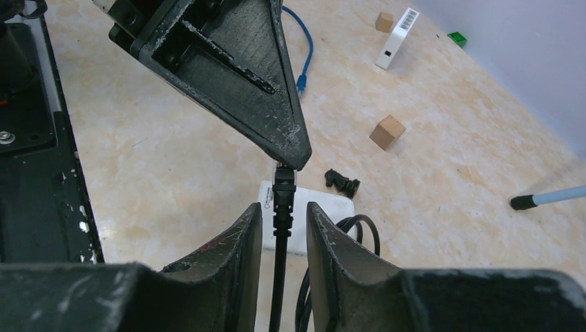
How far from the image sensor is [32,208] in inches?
10.47

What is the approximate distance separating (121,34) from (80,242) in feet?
0.72

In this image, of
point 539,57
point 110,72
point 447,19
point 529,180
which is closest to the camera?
point 110,72

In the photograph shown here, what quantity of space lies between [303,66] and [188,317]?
0.46 m

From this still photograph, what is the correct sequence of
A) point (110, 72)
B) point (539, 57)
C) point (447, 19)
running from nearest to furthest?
point (110, 72) < point (539, 57) < point (447, 19)

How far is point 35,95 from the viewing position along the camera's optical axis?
1.056 ft

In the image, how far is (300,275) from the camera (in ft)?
0.96

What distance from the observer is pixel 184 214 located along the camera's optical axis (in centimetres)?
29.8

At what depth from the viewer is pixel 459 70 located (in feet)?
1.89

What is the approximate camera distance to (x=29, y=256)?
0.804 ft

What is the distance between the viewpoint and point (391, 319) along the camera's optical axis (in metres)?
0.04

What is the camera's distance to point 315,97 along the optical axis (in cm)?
43.6

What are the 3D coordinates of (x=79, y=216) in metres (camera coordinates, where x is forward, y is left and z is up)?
(0.274, 0.198, -0.044)

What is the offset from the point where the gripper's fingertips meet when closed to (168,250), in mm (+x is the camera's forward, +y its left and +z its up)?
(129, 112, -56)

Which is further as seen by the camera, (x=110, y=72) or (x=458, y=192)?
(x=458, y=192)

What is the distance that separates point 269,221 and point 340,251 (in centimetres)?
21.2

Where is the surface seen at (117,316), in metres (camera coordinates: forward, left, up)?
(0.031, 0.018, -0.016)

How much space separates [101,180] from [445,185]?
16.19 inches

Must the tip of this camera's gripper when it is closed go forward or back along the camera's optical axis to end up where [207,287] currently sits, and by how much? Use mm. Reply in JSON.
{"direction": "back", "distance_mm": 98}

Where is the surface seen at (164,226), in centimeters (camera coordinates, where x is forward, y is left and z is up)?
(28.8, 12.5, -5.6)

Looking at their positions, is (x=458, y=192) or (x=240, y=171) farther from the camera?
(x=458, y=192)

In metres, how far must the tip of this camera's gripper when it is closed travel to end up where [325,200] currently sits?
0.17

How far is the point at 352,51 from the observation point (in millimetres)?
523

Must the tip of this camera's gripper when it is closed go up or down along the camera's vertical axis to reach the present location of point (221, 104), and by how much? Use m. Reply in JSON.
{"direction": "up", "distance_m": 0.049}

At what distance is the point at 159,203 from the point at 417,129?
1.203ft

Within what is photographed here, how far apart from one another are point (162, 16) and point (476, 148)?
479 millimetres

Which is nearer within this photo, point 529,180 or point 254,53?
point 254,53
